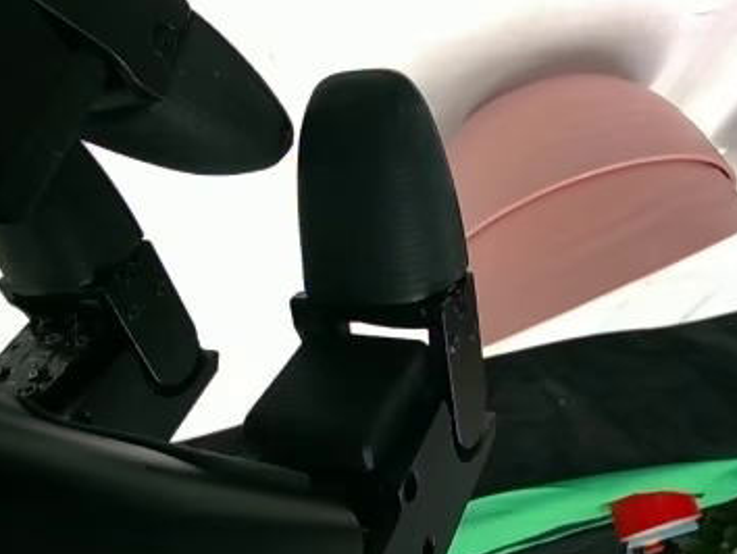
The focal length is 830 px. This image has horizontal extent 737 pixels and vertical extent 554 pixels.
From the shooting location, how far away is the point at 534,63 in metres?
0.321

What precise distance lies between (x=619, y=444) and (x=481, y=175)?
1.958ft

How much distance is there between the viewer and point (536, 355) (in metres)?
0.854

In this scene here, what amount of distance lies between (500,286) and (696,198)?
7.5 cm

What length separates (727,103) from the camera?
15.59 inches

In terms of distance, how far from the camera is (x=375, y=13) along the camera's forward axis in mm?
271

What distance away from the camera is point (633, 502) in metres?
0.869

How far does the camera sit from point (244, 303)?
0.457m

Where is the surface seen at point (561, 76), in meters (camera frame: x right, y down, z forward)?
(0.078, -0.081, 0.332)

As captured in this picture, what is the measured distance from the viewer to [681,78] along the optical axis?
14.27 inches

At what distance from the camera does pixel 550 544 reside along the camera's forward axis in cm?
119.4

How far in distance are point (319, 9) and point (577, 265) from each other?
4.84 inches

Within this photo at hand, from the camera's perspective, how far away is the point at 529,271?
295 mm

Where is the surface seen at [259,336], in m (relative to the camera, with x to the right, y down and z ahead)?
(-0.068, 0.037, 0.511)

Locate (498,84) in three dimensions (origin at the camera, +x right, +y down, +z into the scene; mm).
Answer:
(52, -77, 329)

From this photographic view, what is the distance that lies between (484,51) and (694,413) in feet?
2.216

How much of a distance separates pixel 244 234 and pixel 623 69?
182 millimetres
